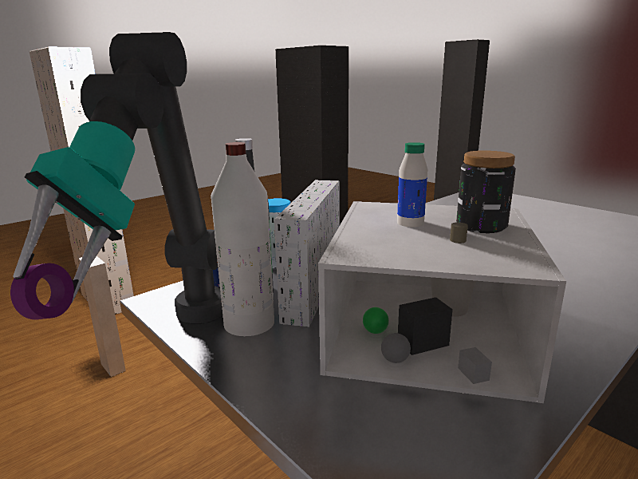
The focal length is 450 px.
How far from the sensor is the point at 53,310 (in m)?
0.449

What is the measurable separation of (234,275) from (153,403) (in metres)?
1.510

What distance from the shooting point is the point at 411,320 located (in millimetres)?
666

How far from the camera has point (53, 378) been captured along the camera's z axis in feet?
6.961

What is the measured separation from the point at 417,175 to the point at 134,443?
63.55 inches

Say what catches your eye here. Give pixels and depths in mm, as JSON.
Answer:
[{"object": "ball", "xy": [376, 320], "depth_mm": 717}, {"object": "cap", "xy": [458, 232], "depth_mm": 649}, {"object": "bottle", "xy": [242, 246], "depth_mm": 699}, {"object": "block", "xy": [474, 365], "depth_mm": 607}]

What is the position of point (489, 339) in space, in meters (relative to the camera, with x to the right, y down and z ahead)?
(0.271, 0.159, 0.718)

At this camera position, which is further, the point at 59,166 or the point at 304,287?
the point at 304,287

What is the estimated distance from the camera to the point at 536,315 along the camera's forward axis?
2.036ft

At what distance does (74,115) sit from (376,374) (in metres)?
2.261

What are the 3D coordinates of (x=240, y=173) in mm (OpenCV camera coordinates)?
(-118, -99, 681)

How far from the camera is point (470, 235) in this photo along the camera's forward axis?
683 millimetres

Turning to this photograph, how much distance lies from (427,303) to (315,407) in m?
0.235

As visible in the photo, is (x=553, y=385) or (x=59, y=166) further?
(x=553, y=385)

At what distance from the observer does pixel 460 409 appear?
22.91 inches

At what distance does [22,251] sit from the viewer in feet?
1.441

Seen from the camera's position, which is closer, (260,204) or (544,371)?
(544,371)

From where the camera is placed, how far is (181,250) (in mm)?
756
